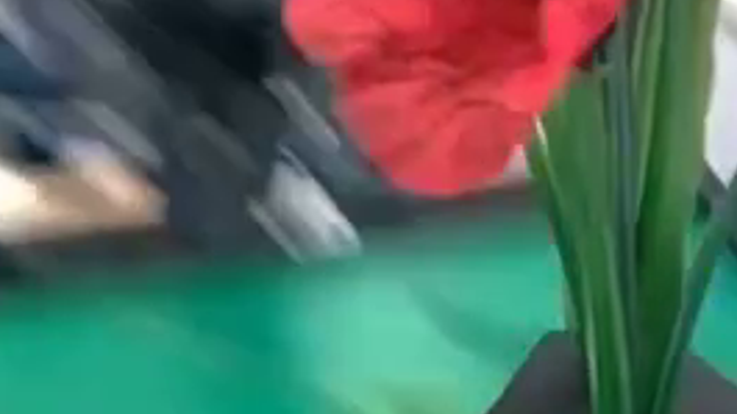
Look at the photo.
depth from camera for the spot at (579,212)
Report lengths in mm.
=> 85 millimetres, roughly.
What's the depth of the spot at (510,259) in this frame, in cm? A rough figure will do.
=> It's 70 centimetres away.
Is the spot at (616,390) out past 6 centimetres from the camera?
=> Yes.
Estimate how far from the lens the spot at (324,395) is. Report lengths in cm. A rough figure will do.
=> Estimated at 59 centimetres.
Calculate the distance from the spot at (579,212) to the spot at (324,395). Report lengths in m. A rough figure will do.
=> Roughly 0.52 metres.
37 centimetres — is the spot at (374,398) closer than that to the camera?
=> No.
